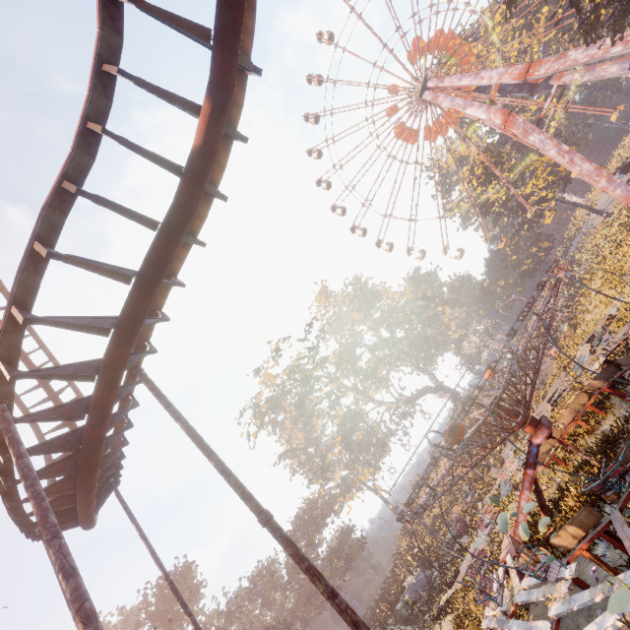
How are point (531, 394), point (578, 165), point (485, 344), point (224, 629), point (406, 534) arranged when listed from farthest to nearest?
1. point (485, 344)
2. point (224, 629)
3. point (406, 534)
4. point (578, 165)
5. point (531, 394)

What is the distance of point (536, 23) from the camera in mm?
48812

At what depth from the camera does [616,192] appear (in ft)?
98.9

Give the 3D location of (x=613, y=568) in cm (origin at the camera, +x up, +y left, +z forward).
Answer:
(-549, -647, 682)

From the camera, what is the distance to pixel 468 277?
73375mm

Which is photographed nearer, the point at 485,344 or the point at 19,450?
the point at 19,450

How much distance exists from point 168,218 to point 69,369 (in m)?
2.91

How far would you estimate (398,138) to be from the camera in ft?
148

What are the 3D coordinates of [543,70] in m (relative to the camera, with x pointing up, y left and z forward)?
(24.79, -23.19, 31.92)

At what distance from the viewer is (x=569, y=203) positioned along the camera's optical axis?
149 feet

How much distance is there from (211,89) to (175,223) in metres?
1.88

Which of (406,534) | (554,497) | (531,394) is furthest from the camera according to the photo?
(406,534)

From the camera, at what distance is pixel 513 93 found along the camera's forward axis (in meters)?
38.4

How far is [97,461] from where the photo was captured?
6.14 metres

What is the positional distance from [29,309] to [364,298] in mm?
52001

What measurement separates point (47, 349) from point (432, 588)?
96.4 ft

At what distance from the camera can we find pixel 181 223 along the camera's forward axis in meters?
4.69

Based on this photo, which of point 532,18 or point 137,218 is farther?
point 532,18

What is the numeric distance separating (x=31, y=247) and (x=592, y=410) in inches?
693

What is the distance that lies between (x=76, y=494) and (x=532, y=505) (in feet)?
37.2

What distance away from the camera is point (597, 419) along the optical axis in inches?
469

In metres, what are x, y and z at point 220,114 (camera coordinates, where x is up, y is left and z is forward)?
(2.81, 1.32, 4.41)

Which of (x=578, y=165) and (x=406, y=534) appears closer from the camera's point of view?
(x=578, y=165)
